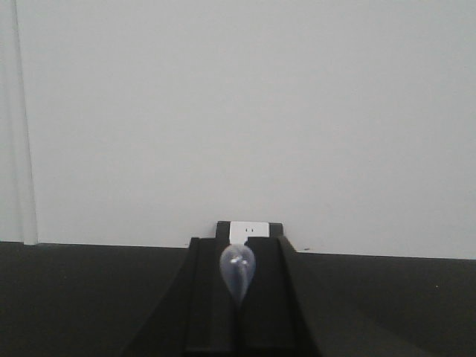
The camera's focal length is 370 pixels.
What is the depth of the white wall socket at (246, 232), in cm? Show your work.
Real size ≈ 8.5 cm
Edges: (230, 232), (268, 233)
Size in the image = √((268 − 230)² + (233 − 232)²) = 38 px
Depth = focal length × real size ÷ size in the image = 370 × 8.5 ÷ 38 = 82.8 cm
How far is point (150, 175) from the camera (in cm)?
82.2
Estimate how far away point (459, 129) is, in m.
0.77
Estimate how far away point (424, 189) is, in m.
0.80
